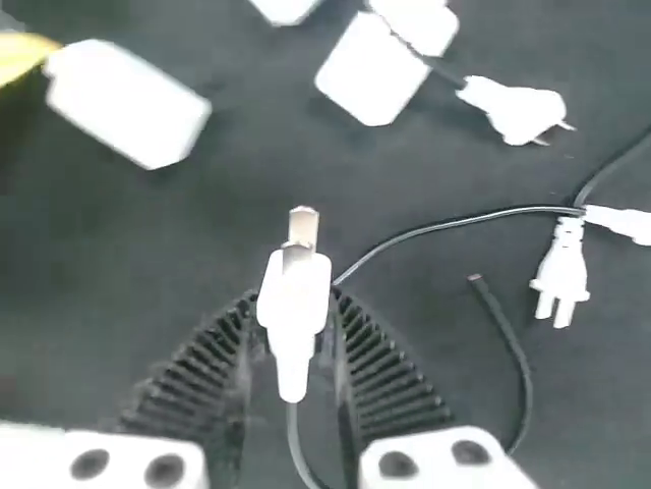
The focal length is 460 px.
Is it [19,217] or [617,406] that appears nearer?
[19,217]

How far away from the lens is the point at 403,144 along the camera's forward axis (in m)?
0.212

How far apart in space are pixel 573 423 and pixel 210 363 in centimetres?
26.9

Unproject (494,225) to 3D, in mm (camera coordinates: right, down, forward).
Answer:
(87, -6, 229)

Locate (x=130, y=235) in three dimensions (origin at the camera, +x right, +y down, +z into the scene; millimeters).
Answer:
(-91, -1, 223)

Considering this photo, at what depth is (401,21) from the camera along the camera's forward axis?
0.572 feet

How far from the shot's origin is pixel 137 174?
0.212 m

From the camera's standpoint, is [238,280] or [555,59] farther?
[238,280]

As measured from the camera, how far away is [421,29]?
6.93 inches

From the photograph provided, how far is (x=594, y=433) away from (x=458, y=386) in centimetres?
9.8

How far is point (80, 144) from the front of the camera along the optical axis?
206 mm

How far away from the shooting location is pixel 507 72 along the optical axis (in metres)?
0.202

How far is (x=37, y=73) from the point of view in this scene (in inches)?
7.64

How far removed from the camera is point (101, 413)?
10.30 inches

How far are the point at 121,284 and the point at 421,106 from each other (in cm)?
16.8

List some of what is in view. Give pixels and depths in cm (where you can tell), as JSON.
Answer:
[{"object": "black worktop", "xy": [182, 234], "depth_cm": 22.4}, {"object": "two-prong plug", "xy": [296, 291], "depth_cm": 11.1}, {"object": "black cable", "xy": [448, 224]}, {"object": "white outlet block", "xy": [128, 101], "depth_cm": 18.0}, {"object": "smaller outlet block", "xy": [370, 68], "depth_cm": 18.1}, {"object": "loose plug", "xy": [514, 109], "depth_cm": 19.1}]

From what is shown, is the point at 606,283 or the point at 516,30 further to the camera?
the point at 606,283

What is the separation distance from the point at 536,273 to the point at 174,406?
20.8cm
